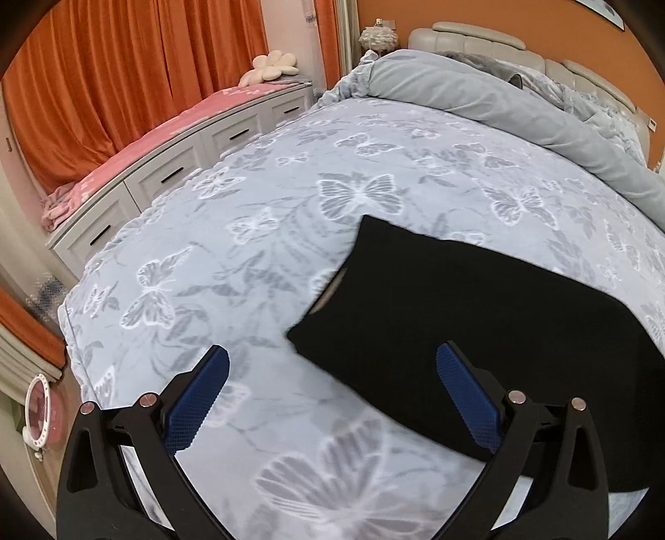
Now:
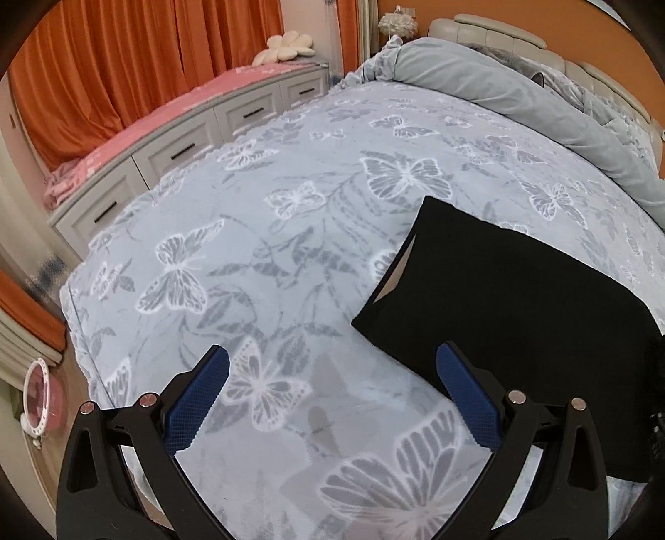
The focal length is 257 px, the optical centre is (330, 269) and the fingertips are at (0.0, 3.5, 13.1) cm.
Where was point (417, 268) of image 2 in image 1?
[349, 285]
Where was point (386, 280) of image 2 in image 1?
[320, 297]
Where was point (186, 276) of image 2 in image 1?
[160, 296]
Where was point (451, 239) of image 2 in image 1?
[386, 255]
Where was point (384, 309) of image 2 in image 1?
[316, 323]
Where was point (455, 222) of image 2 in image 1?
[391, 238]
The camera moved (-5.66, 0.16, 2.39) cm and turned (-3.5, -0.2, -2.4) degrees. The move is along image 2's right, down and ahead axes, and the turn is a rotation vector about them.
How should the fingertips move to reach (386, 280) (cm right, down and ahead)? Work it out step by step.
Same point in image 1: (320, 297)
Lens distortion: small
With the camera's turn undone = (320, 297) rotated by (3.5, 0.2, 2.4) degrees = (320, 281)
Parallax in x = 320 - 386 = -66 px
Pixels from centre = 320 - 330 = -10 px
Depth = (focal length * move right - pixels from centre * move ahead) / parallax = (257 * (-5.66) - (-10) * 2.39) / (-66) = (-1454.62 - (-23.9)) / (-66) = -1430.72 / (-66) = 21.7 cm
Right of the camera = (x - centre x) * depth / focal length = (386 - 330) * 21.7 / 257 = 4.7 cm
Down from the camera = (y - centre y) * depth / focal length = (280 - 269) * 21.7 / 257 = 0.9 cm
Offset = (right, down, depth) - fingertips = (4.7, 0.9, 21.7) - (0.0, 3.5, 13.1) = (4.7, -2.6, 8.6) cm
Between the fingers? no
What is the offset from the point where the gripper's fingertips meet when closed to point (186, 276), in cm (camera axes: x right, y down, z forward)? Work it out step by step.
Same point in image 1: (160, 296)
Lens distortion: too large to triangulate
Depth by eye ~ 24.0 cm
Right of the camera ~ -15.2 cm
Down from the camera ~ 0.7 cm
Offset = (right, down, depth) - fingertips = (-15.2, 0.7, 24.0) - (0.0, 3.5, 13.1) = (-15.2, -2.8, 10.9) cm
Between the fingers? no
